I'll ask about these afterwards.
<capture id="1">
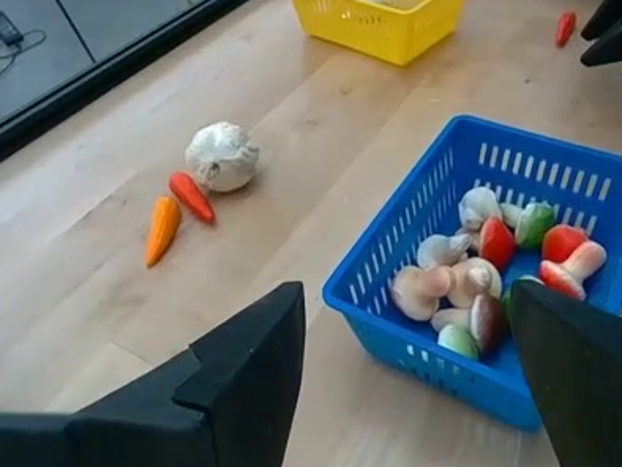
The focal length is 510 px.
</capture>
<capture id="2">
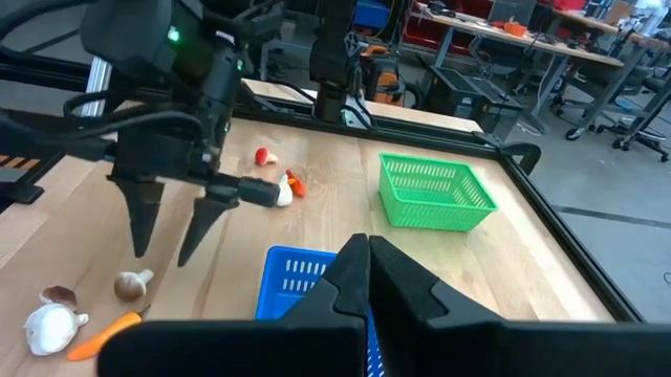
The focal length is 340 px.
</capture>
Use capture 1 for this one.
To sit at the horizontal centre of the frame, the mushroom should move left.
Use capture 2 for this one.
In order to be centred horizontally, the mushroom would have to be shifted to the right.
